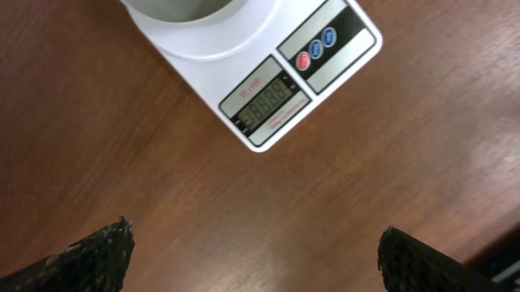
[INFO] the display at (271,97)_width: 2.1 cm.
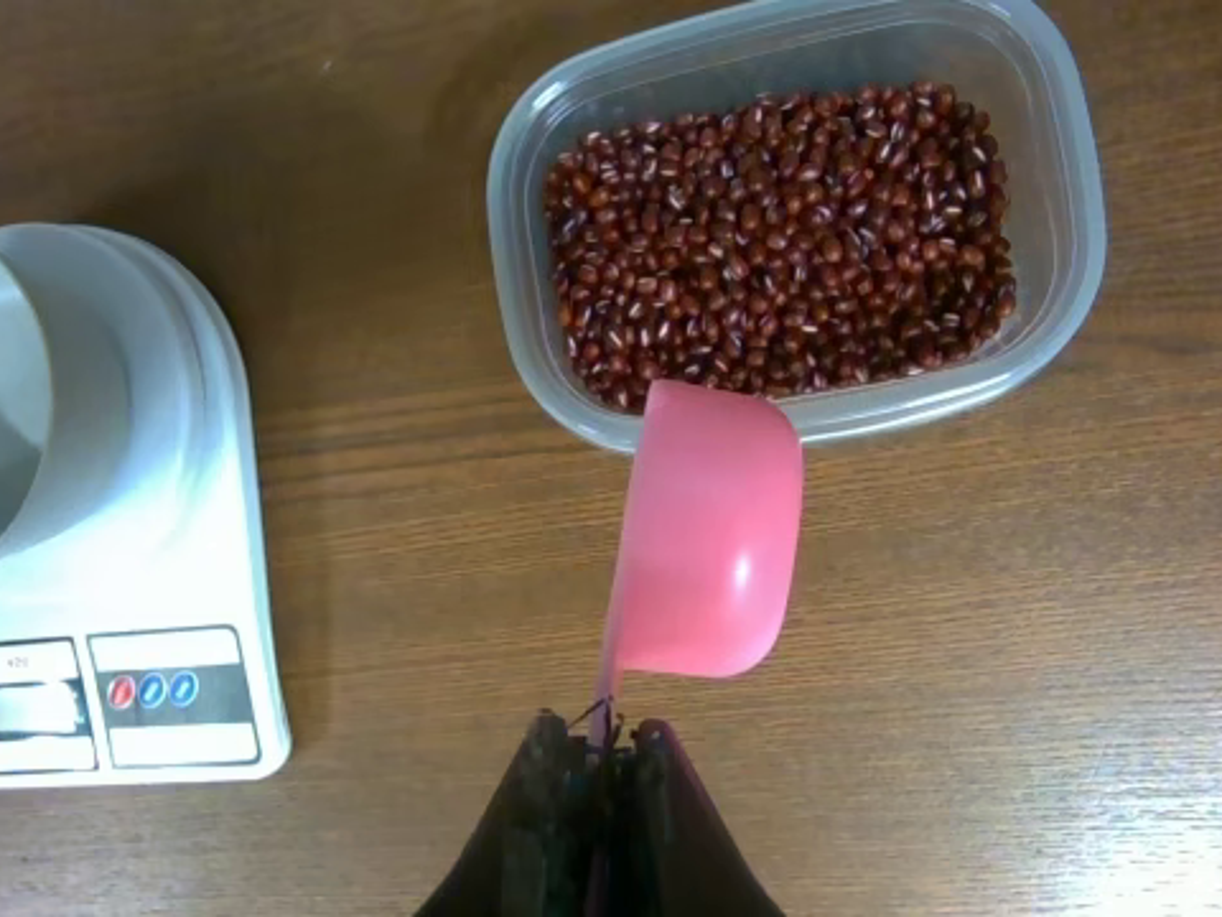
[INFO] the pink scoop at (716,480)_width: 2.3 cm.
